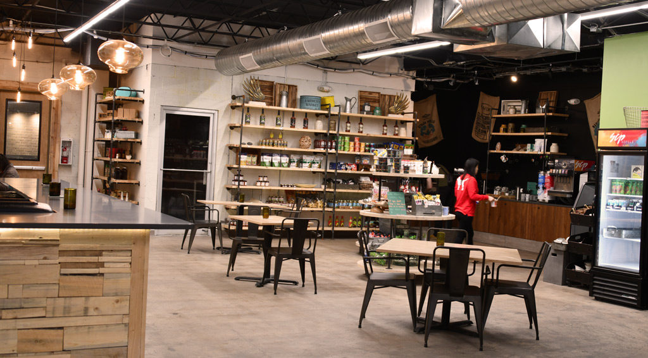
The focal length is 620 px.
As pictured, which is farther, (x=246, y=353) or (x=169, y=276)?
(x=169, y=276)

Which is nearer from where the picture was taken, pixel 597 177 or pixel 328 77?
pixel 597 177

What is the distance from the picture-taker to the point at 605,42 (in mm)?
8445

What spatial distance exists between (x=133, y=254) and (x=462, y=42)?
4.18 metres

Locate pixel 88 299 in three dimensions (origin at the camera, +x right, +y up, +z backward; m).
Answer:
(-1.38, -0.71, -3.66)

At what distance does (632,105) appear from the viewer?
805cm

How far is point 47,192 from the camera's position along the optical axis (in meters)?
5.80

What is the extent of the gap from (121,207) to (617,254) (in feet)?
19.8

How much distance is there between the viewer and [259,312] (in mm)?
6082

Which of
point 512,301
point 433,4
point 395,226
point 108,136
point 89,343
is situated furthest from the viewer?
point 108,136

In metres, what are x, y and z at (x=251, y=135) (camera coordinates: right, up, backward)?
(-1.38, 0.84, -11.91)

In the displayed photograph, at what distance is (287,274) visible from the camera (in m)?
8.16

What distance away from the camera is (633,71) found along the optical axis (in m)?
8.09

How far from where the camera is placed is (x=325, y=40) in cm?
861

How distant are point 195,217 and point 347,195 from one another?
3.20 metres

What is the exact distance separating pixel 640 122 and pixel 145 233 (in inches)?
248

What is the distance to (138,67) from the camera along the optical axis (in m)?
11.8

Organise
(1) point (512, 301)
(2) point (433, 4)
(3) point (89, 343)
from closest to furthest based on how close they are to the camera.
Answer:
(3) point (89, 343) → (2) point (433, 4) → (1) point (512, 301)

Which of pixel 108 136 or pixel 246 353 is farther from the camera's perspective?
pixel 108 136

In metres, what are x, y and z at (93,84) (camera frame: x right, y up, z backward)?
(-4.87, 2.00, -13.17)

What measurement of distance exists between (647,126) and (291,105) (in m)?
6.60

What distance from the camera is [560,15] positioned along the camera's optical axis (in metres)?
6.66

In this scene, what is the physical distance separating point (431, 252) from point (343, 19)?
3949mm
